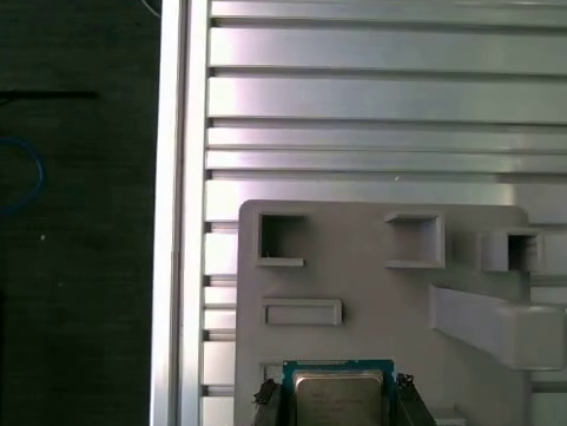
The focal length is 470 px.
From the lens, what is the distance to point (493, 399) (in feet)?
1.08

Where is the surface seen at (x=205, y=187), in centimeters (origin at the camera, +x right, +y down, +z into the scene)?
(-5.8, -2.0, 35.7)

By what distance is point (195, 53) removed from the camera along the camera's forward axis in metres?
0.37

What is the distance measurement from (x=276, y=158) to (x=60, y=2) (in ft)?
3.96

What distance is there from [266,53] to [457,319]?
239mm

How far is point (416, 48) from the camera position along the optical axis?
36.2cm

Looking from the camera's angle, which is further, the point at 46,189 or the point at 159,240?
the point at 46,189

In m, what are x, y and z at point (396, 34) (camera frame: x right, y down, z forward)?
(0.089, -0.140, 0.363)

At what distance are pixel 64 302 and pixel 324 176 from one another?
1058mm

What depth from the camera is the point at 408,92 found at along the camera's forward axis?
359mm

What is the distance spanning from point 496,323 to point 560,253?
17.9cm

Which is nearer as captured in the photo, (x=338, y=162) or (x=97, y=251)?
(x=338, y=162)

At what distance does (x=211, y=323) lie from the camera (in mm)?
347

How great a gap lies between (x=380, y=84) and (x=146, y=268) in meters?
0.97

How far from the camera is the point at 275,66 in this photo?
0.36 meters

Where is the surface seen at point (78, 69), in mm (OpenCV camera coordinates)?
(-539, -379, 1260)

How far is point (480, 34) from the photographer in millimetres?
362

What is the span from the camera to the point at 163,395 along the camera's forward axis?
34.2 centimetres

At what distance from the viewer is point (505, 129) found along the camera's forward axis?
35.8 centimetres

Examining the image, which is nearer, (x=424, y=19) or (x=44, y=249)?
(x=424, y=19)

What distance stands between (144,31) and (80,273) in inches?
25.71
